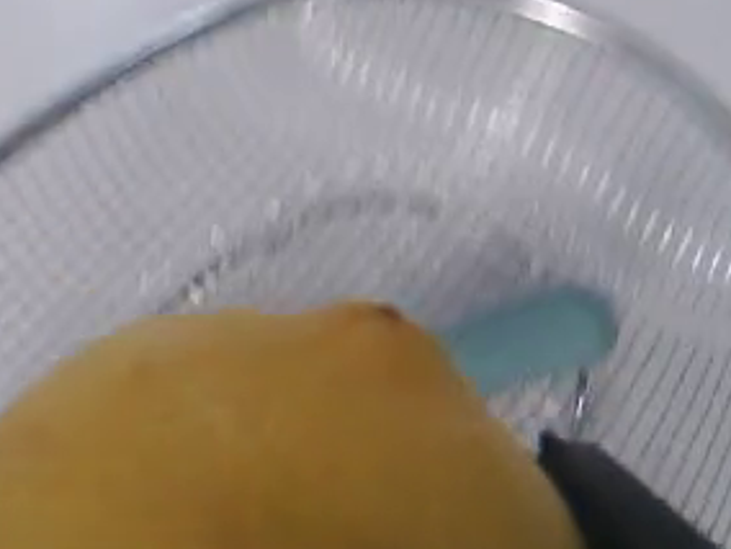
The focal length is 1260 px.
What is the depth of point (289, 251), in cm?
36.6
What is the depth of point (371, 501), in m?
0.089
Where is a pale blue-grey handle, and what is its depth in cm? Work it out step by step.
Position in the image: (554, 331)
Edge pixels: (518, 299), (544, 378)
Size in the image = sqrt((544 - 518)^2 + (378 - 299)^2) = 83 px
Physical size ≈ 2.4 cm
Distance = focal length * physical size / size in the image = 1260 * 2.4 / 83 = 36.4 cm
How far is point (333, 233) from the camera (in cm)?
36.6
